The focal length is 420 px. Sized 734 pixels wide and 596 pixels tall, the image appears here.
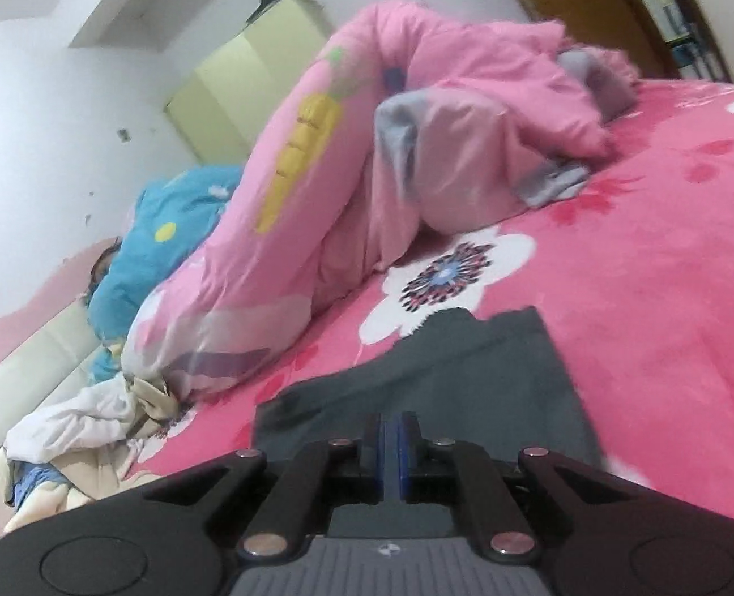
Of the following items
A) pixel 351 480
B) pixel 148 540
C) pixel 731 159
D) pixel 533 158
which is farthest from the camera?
pixel 533 158

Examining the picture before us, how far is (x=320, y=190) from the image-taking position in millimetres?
569

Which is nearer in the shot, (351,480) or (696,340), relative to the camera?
(351,480)

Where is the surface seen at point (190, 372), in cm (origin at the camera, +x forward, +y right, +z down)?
(62.3, -28.0, 11.4)

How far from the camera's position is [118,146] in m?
1.808

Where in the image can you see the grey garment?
[450, 369]

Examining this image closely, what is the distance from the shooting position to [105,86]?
1832 millimetres

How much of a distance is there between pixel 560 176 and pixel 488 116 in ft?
0.383

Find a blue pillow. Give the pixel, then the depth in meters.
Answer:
(167, 239), 0.861 meters

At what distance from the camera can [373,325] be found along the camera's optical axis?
50.1 cm

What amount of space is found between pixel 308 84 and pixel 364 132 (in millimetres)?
115

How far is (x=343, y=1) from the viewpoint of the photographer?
2.110m

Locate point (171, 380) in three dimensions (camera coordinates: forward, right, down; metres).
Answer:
(0.659, -0.336, 0.136)

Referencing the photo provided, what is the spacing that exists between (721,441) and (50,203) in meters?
1.976

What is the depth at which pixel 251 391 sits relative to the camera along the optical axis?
1.888 ft

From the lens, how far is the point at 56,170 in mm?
1435

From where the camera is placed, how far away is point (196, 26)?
228.7cm

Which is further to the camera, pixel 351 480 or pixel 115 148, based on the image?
pixel 115 148

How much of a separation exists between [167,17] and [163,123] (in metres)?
0.980
